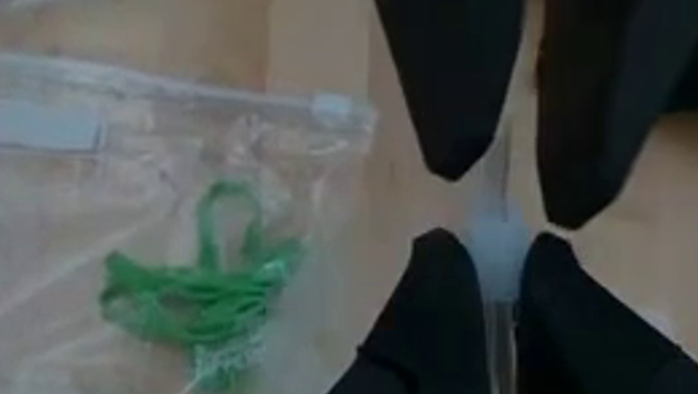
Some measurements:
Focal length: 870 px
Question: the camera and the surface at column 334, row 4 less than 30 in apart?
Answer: yep

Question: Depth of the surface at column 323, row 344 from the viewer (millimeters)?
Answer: 319 mm

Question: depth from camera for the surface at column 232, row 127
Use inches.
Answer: 13.7 in

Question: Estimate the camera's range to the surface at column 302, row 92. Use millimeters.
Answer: 361 mm

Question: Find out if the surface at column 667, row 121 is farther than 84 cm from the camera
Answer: nope

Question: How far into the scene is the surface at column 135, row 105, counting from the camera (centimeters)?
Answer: 34.4 cm

